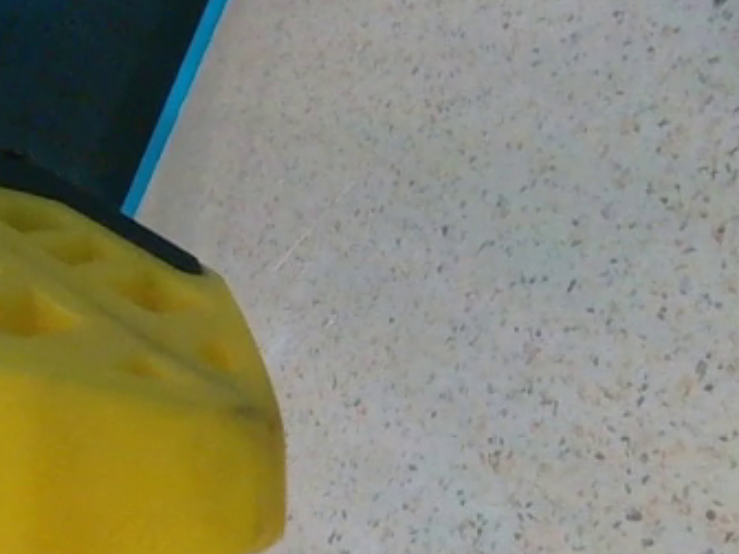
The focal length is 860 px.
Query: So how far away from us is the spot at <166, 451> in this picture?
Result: The spot at <166, 451> sits about 78 mm away.
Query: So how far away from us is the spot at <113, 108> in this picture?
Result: The spot at <113, 108> sits about 723 mm away.
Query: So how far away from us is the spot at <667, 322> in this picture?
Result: The spot at <667, 322> sits about 245 mm away.
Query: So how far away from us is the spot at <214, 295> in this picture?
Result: The spot at <214, 295> sits about 106 mm away.
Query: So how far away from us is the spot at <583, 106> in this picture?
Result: The spot at <583, 106> sits about 306 mm away.
